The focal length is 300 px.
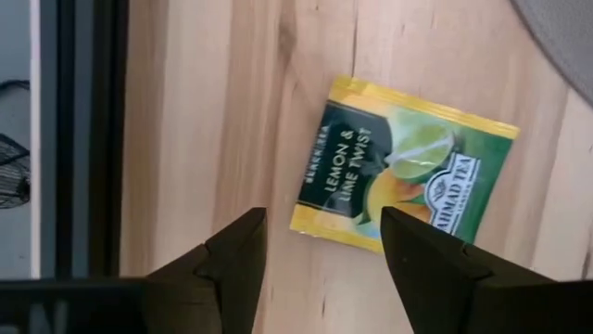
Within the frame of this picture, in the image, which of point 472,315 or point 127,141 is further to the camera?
point 127,141

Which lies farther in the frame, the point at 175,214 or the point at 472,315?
the point at 175,214

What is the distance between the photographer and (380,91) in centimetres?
12.0

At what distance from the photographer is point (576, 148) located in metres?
0.120

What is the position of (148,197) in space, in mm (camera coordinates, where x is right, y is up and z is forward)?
(-65, -12, 129)

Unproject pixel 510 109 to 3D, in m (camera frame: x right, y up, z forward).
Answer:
(0.085, 0.024, 0.119)

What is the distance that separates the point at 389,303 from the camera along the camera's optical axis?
13.1 centimetres

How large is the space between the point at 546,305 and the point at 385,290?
9.2 cm

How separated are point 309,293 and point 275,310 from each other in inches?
0.68

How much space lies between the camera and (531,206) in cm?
12.3

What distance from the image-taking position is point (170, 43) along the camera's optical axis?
122 mm

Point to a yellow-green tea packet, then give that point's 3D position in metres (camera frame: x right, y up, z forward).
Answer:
(400,168), at (0.042, 0.001, 0.124)

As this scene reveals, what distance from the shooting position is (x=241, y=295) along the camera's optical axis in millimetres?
75

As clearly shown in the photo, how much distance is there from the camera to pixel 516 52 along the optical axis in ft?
0.382

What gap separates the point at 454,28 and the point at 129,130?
0.455 ft

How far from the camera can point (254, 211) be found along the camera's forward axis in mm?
101

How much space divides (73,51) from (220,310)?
0.108m
